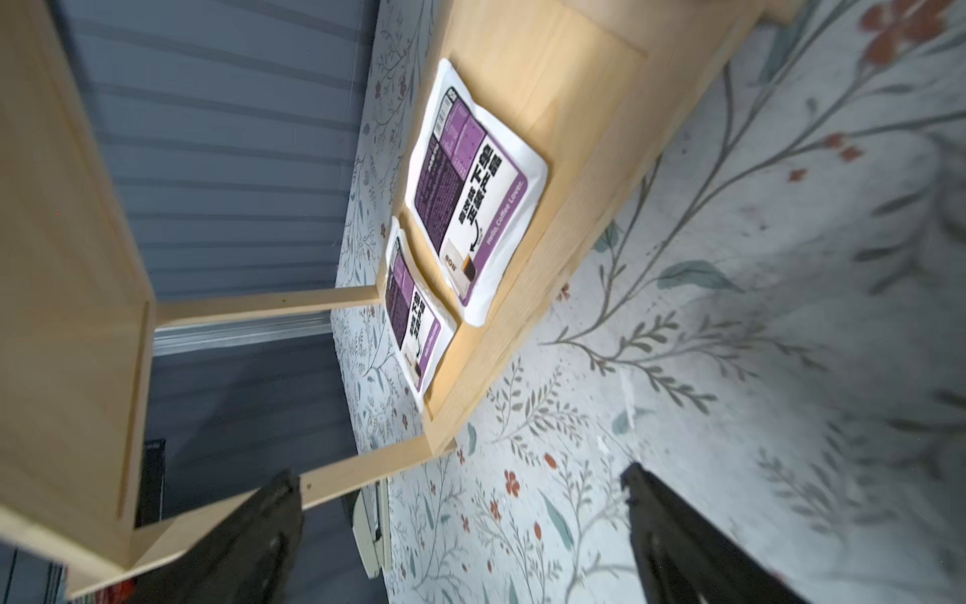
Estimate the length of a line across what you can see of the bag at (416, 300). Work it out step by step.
Real size ~ 13.3 cm
Edges: (396, 217), (434, 374)
Size in the image = sqrt((434 - 396)**2 + (374 - 217)**2) = 162 px
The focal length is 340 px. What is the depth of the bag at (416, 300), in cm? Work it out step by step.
Distance from the camera = focal length * real size / size in the image = 340 * 13.3 / 162 = 27.9 cm
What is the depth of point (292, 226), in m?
0.600
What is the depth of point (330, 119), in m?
0.488
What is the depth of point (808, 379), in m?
0.101
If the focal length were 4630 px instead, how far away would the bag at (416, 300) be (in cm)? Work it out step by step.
Distance from the camera = focal length * real size / size in the image = 4630 * 13.3 / 162 = 380.1 cm
